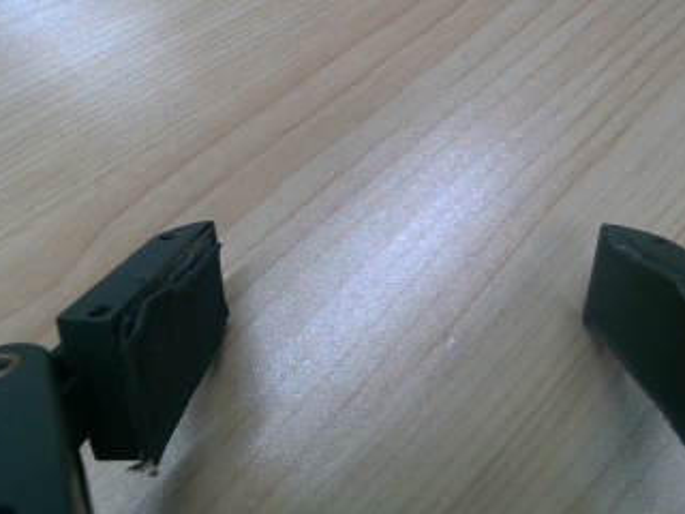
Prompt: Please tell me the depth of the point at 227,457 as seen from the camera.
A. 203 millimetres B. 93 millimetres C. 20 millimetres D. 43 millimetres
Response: B.

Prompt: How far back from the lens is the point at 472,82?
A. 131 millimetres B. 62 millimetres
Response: A.

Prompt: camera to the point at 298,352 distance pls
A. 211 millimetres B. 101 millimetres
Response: B.

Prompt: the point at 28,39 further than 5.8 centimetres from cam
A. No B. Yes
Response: B.

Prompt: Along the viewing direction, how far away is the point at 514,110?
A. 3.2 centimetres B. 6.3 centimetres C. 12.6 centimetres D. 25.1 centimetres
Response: C.

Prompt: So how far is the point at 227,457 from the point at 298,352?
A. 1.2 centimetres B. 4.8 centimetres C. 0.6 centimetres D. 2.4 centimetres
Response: D.

